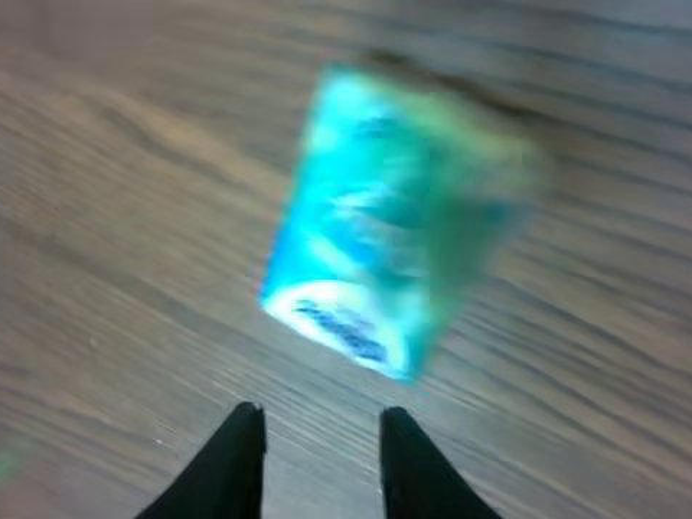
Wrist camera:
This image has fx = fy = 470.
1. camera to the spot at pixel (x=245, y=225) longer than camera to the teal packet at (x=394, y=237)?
Yep
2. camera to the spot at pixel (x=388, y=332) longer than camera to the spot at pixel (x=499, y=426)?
Nope
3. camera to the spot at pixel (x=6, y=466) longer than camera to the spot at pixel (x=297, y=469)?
Yep
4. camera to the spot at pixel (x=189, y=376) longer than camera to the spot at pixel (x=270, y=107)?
Yep
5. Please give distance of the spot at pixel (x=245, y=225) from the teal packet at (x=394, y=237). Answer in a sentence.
The estimated distance from the teal packet at (x=394, y=237) to the spot at pixel (x=245, y=225) is 6.7 centimeters.
